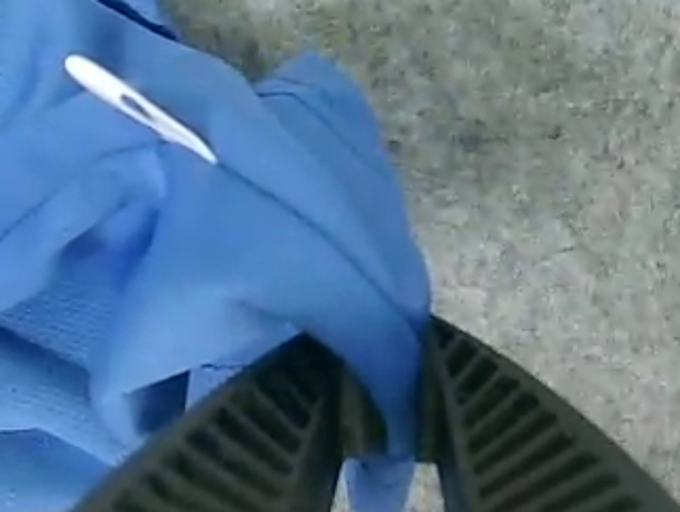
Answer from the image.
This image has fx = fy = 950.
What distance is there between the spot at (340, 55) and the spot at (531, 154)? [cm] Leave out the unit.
4.8
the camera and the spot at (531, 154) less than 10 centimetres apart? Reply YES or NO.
NO
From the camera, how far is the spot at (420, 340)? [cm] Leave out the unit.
13.4
